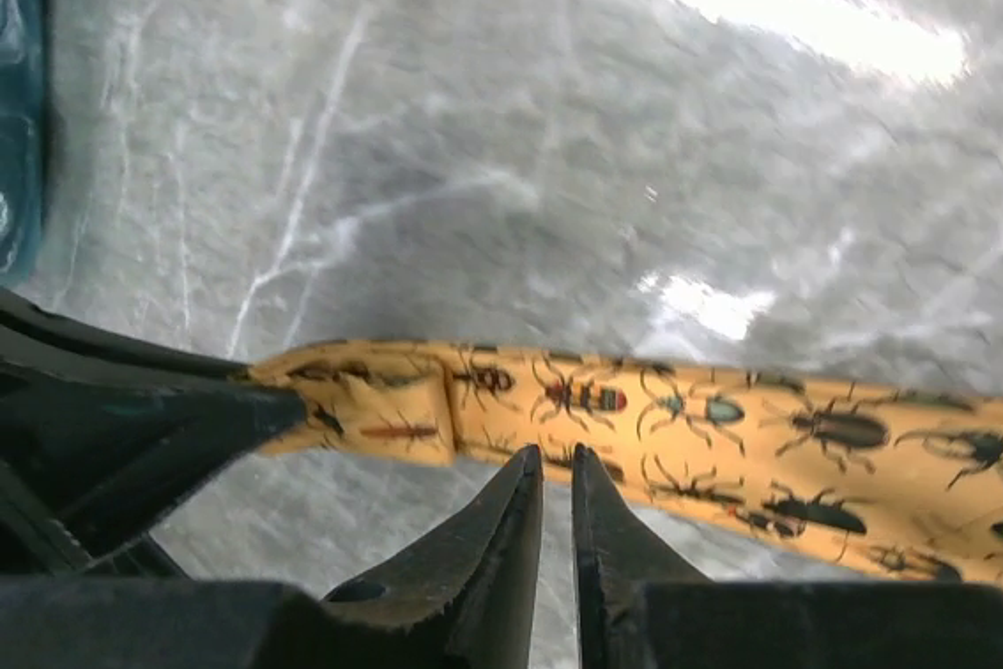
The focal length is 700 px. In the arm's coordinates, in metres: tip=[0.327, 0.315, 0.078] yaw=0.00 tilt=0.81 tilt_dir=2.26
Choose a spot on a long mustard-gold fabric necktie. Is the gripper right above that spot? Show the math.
Long mustard-gold fabric necktie: at (867, 478)
Where the gripper would land: (669, 401)
Offset right in the image ≈ 0.052 m
Offset up in the image ≈ -0.012 m
Image right, in the arm's axes = (cos(yaw), sin(yaw)) = (cos(0.00), sin(0.00)) = (1.000, 0.000)
Image up, in the arm's axes = (-sin(yaw), cos(yaw)) = (0.000, 1.000)
Move = offset right * image right + offset up * image up = 0.052 * (1.000, 0.000) + (-0.012) * (0.000, 1.000) = (0.052, -0.012) m
Goal = tip + move = (0.327, 0.315) + (0.052, -0.012) = (0.379, 0.303) m
Distance to move = sqrt(0.052^2 + (-0.012)^2) = 0.053 m
Lined up (within 0.02 m)? 0.053 >= 0.02, so no
